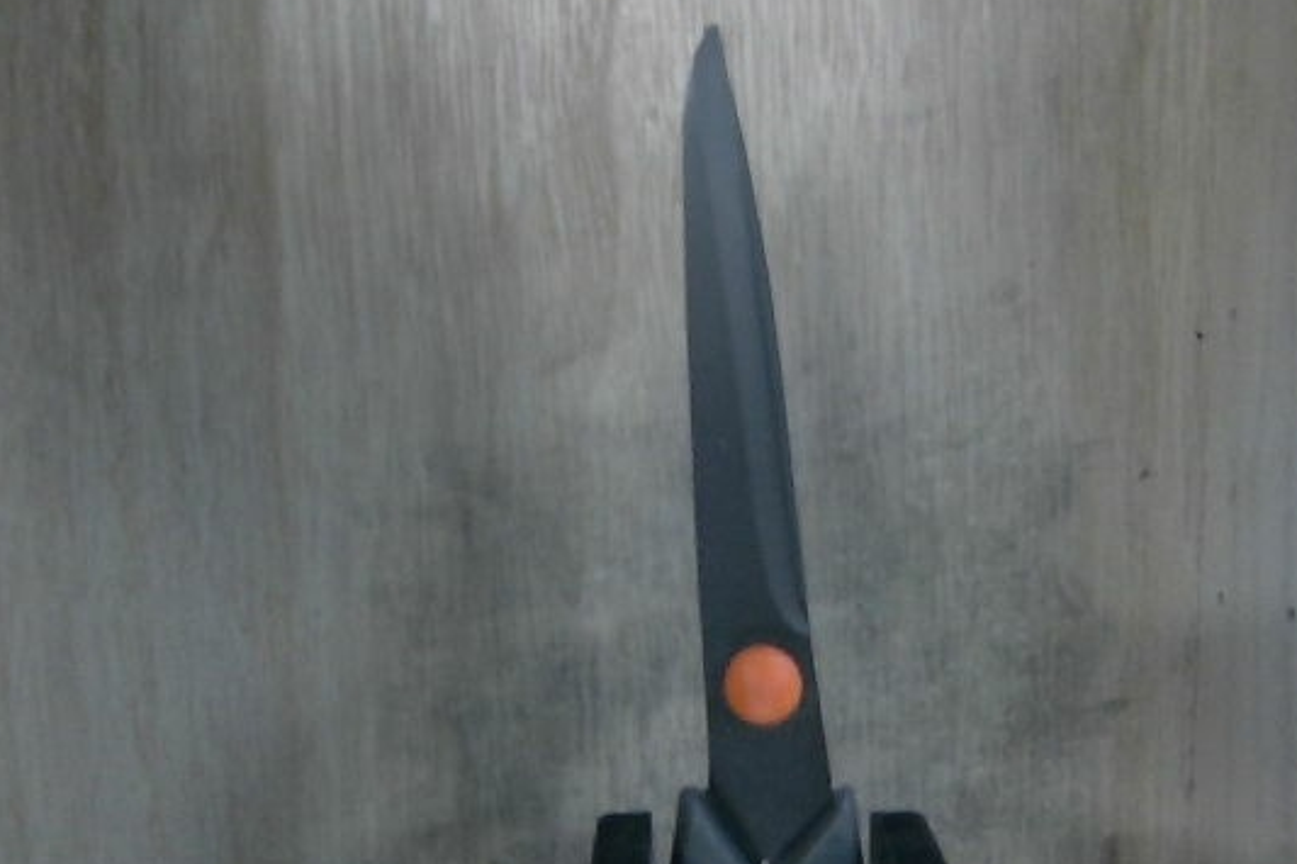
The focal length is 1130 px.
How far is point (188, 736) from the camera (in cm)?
17.6
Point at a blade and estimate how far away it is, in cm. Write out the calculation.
Location: (765, 770)
Edges: (724, 56), (775, 857)
Span in the image = sqrt((775 - 724)**2 + (857 - 56)**2) = 803 px
Physical span ~ 10.3 cm
Depth = focal length * physical span / span in the image = 1130 * 10.3 / 803 = 14.5 cm
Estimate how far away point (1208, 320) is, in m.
0.193
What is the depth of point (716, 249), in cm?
14.3
